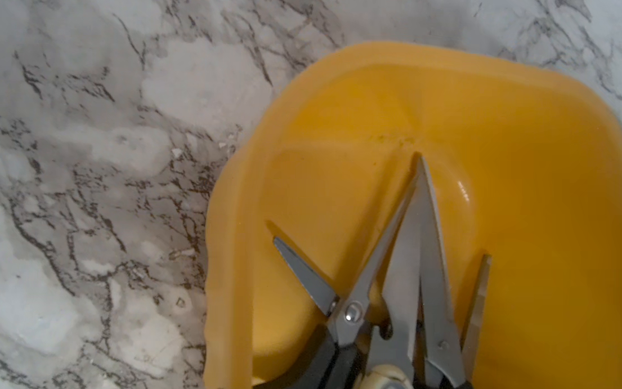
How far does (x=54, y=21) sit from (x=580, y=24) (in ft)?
0.960

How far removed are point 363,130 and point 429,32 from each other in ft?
0.244

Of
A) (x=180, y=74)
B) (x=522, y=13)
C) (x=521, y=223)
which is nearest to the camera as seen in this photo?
(x=180, y=74)

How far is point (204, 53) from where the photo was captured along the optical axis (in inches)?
5.95

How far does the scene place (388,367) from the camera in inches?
5.91

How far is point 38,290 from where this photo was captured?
4.65 inches

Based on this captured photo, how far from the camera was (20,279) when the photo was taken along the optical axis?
0.378ft

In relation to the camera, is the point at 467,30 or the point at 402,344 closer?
the point at 402,344

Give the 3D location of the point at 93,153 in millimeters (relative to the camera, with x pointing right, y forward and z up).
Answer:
(-81, 129, 14)

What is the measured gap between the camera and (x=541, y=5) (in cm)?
25.3

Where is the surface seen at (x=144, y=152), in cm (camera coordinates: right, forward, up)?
(-6.5, 13.8, 1.5)

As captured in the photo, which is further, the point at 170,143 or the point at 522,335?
the point at 522,335

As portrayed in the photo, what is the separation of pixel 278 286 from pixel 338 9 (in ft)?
0.400

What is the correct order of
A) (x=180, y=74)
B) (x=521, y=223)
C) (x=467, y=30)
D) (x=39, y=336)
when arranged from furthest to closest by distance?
(x=467, y=30), (x=521, y=223), (x=180, y=74), (x=39, y=336)

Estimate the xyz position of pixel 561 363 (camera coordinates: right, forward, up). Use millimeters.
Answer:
(103, 186, -68)

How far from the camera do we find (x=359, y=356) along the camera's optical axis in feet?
0.513

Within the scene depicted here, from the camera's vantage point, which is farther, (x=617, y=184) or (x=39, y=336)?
(x=617, y=184)

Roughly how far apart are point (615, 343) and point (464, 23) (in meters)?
0.152

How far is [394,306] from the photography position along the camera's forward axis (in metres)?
0.161

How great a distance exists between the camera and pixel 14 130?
4.55 inches

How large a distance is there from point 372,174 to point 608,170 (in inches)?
3.35

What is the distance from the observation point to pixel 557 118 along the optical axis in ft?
0.544

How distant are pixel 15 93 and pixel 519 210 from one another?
8.45 inches
